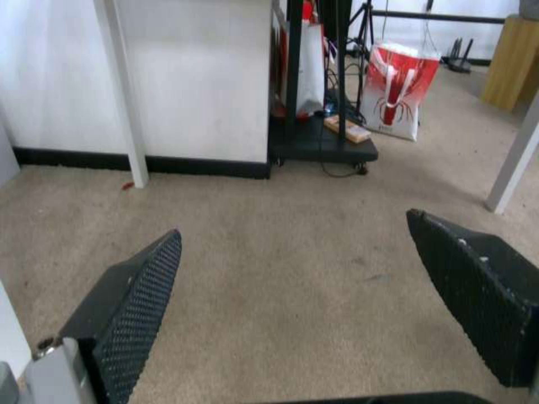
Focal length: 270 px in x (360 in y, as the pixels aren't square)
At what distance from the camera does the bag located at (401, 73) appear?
roughly 117.6 cm

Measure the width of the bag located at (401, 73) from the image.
roughly 25.0 cm

